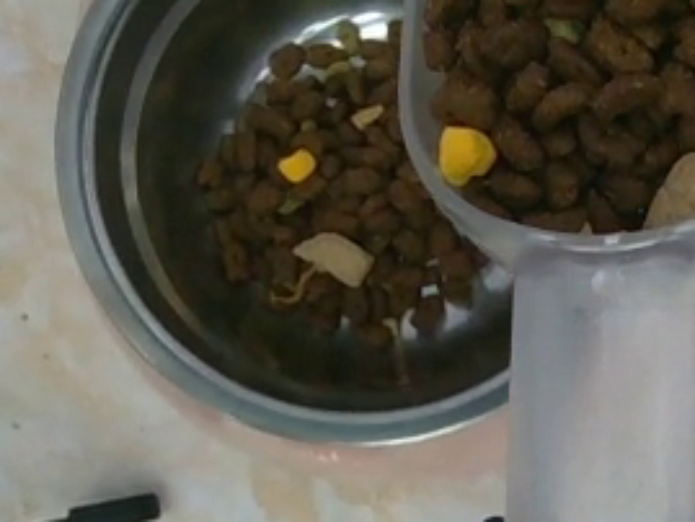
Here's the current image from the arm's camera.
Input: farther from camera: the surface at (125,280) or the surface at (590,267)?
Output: surface at (125,280)
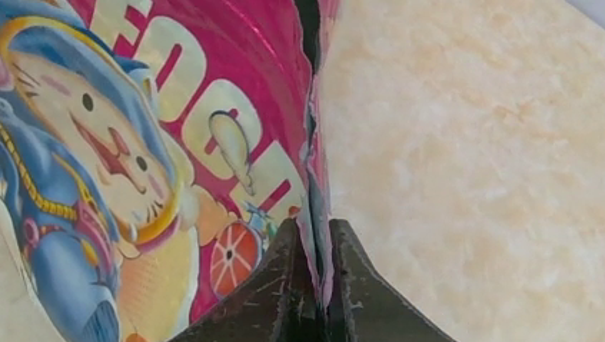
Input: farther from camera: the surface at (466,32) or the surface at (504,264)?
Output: surface at (466,32)
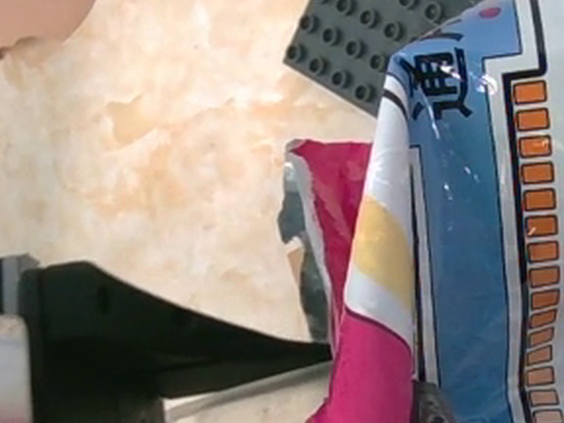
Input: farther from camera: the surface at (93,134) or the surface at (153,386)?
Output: surface at (93,134)
